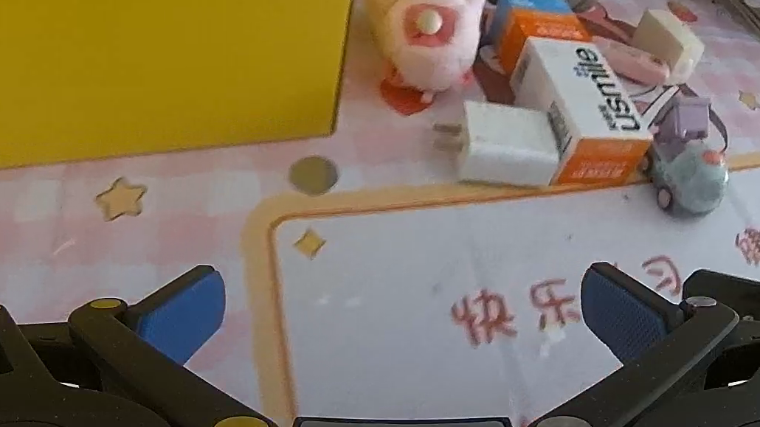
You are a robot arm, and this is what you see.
Suppose the white charger stays put and the grey toy car gets nudged away from it. Seen from the camera, does the grey toy car slide right or left?
Answer:
right
Consider two statements: the coin at (x=313, y=175) is to the right of the grey toy car, and the coin at (x=313, y=175) is to the left of the grey toy car. Which statement holds, the second claim or the first claim?
Answer:
the second claim
Looking from the camera, on which side of the white charger would you find the coin at (x=313, y=175), left or right?
Answer:
left
Looking at a transparency of this image from the side where it reads correctly, is the open yellow box at (x=108, y=39) to the right or left?
Answer:
left
One statement says the open yellow box at (x=108, y=39) is right of the image centre; another says it is left. Which should be accepted, the first or the second?
Answer:
the second
